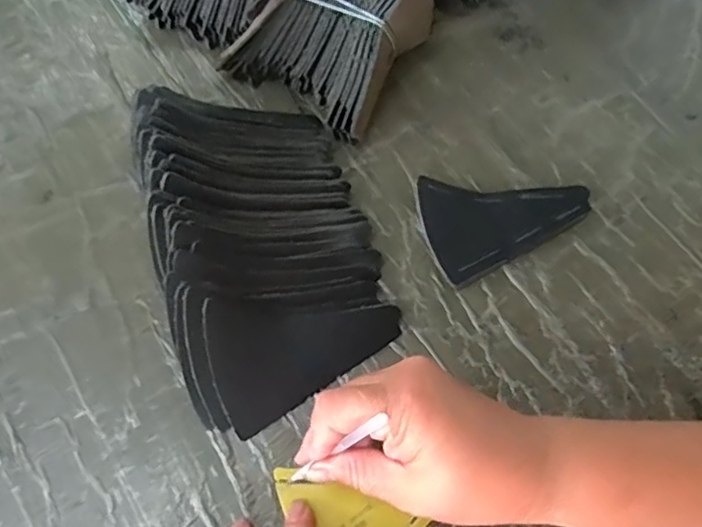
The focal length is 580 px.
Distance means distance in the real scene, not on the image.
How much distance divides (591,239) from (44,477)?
38.8 centimetres

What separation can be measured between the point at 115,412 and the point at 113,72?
273 mm

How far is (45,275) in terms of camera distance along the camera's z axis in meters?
0.398

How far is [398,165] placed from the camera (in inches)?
17.41

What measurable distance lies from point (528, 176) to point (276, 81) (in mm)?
211

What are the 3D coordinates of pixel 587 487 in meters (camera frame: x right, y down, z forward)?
(0.110, 0.105, 0.273)

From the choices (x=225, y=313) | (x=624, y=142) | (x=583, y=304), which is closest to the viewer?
(x=225, y=313)

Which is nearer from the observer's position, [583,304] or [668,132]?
[583,304]

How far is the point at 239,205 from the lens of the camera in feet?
1.244

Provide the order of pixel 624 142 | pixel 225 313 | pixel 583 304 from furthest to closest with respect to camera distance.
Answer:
pixel 624 142, pixel 583 304, pixel 225 313

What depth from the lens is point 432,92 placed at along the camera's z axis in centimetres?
47.2

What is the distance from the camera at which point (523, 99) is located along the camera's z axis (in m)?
0.472

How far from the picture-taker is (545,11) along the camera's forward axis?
1.691 ft

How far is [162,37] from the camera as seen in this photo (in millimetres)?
485

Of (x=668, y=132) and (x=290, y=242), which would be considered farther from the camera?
(x=668, y=132)

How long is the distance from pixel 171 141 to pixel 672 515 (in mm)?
348

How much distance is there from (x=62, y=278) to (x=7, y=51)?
21.4 cm

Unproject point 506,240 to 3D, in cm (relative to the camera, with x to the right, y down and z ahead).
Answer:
(10.9, -1.6, 40.9)

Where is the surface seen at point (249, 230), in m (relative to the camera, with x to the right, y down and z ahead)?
(-0.065, -0.021, 0.375)

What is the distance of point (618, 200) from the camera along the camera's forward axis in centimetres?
43.3

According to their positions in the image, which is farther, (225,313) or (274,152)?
(274,152)

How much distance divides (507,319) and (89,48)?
0.393m

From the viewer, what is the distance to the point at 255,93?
467 millimetres
